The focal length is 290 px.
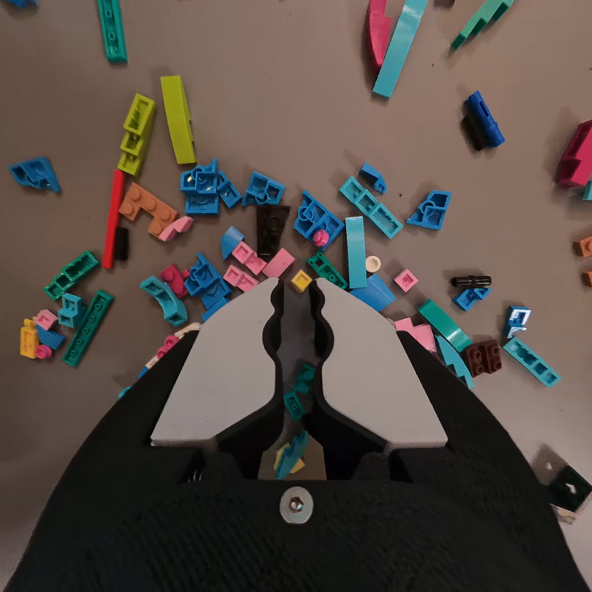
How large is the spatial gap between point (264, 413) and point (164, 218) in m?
0.111

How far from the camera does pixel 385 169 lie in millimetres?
135

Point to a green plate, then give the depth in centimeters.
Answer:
(326, 268), 14.5 centimeters

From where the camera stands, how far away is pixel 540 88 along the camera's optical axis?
0.407 feet

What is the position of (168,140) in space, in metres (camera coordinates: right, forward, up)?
(-0.058, 0.138, 0.072)

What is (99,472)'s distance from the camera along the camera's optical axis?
0.190 ft

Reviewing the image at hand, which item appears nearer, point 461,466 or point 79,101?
point 461,466

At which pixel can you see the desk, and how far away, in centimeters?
(290, 82), 13.0 centimeters

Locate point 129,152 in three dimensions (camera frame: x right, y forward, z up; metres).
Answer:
(-0.076, 0.138, 0.066)

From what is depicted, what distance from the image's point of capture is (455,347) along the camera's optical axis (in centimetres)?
14.6

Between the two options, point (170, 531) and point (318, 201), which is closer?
point (170, 531)

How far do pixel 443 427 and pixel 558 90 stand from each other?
0.494 ft

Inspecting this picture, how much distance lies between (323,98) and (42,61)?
4.95 inches

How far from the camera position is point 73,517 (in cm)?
5.2

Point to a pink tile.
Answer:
(279, 263)

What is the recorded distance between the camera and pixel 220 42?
0.128m

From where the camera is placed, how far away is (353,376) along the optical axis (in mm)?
79

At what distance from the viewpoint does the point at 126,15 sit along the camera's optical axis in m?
0.128

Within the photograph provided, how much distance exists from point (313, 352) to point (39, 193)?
0.517 feet

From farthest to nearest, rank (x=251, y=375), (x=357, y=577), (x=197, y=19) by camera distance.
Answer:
(x=197, y=19), (x=251, y=375), (x=357, y=577)
